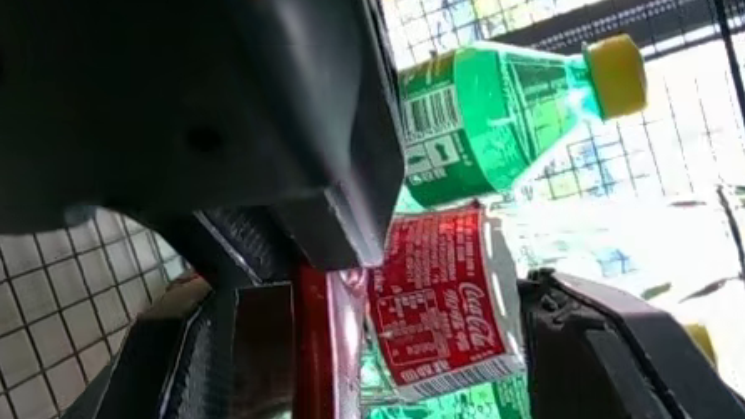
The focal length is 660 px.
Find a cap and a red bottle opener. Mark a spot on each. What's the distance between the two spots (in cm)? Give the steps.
Cap: at (615, 60), depth ~ 23.2 cm
Red bottle opener: at (329, 299), depth ~ 9.0 cm
Difference across the image ~ 12.6 cm
Depth difference = 23.2 - 9.0 = 14.2 cm
Straight-line distance = sqrt(difference across the image**2 + depth difference**2) = sqrt(12.6**2 + 14.2**2) = 19.0 cm
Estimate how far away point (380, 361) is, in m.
0.17
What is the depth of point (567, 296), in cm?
9.0
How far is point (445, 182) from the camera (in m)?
0.25
